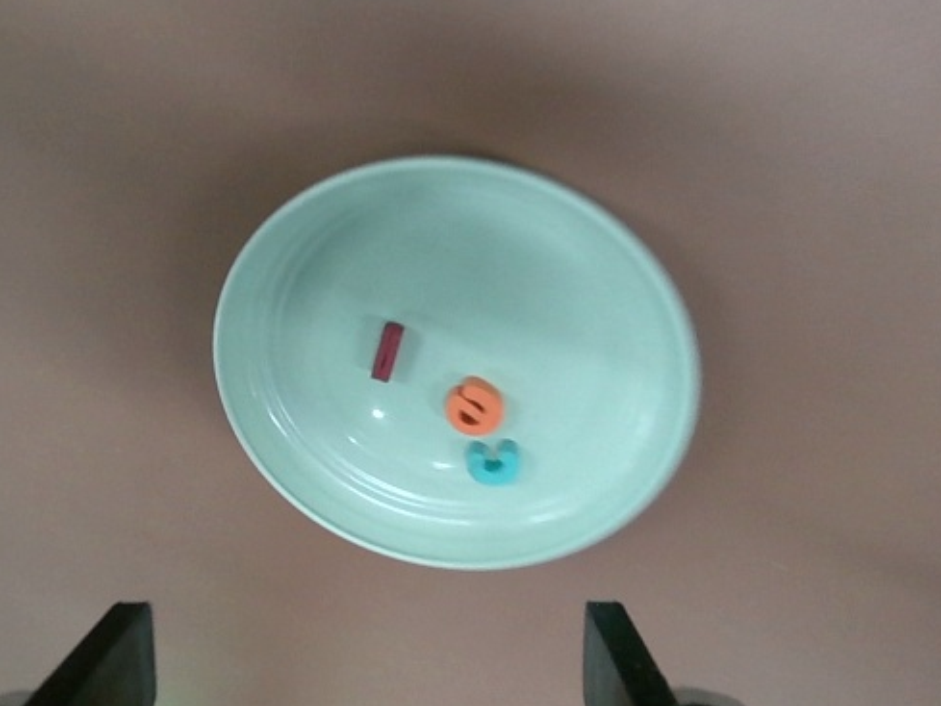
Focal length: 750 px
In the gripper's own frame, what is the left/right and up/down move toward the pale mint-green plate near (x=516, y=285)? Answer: right 5.0 centimetres, then up 7.1 centimetres
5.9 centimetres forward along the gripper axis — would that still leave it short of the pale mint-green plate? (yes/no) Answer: yes
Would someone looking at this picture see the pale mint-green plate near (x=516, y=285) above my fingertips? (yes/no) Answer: yes
